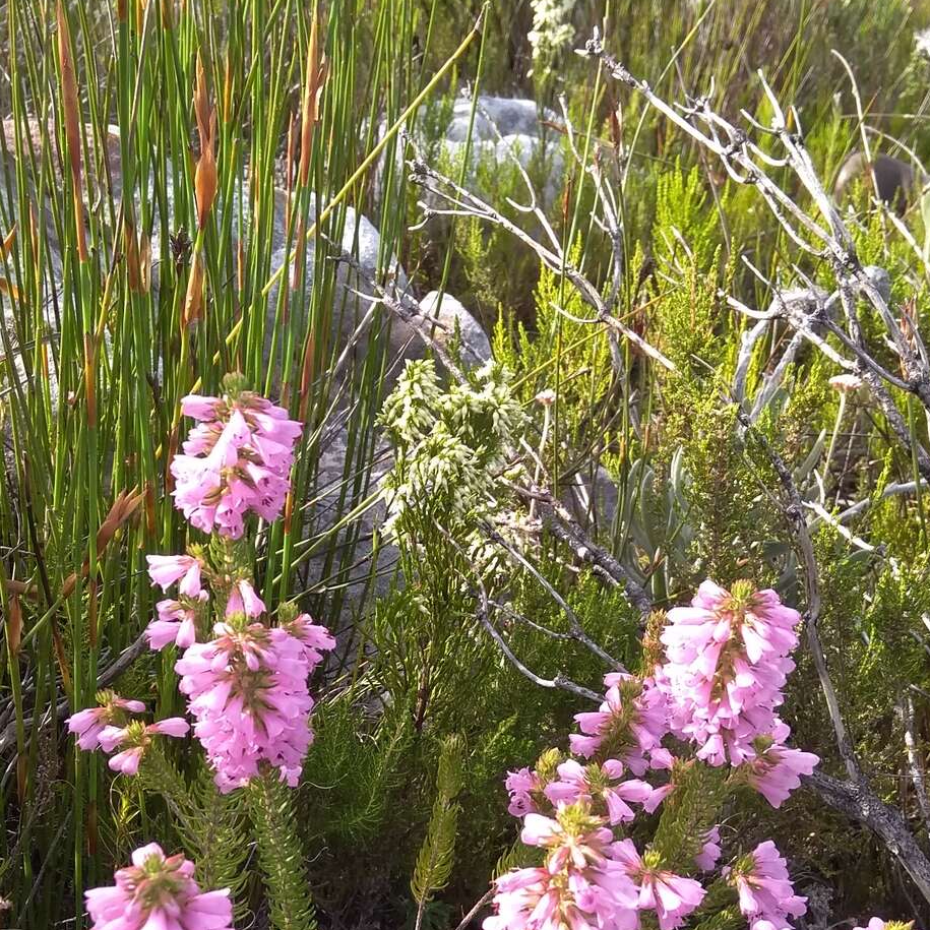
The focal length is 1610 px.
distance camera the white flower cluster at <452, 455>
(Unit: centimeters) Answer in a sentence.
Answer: From the lens, the white flower cluster at <452, 455> is about 71.0 cm away.
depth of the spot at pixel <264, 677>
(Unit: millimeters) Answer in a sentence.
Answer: From the lens, the spot at pixel <264, 677> is about 522 mm away.
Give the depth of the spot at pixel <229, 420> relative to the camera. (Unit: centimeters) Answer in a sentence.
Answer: The distance between the lens and the spot at pixel <229, 420> is 55.9 cm.
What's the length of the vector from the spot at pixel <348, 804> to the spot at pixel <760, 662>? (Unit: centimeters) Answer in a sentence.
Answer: A string stretched from the spot at pixel <348, 804> to the spot at pixel <760, 662> would measure 26.3 cm.
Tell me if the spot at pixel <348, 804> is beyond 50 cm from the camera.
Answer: Yes.
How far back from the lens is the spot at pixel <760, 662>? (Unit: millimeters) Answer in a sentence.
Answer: The camera sees the spot at pixel <760, 662> at a depth of 529 mm.
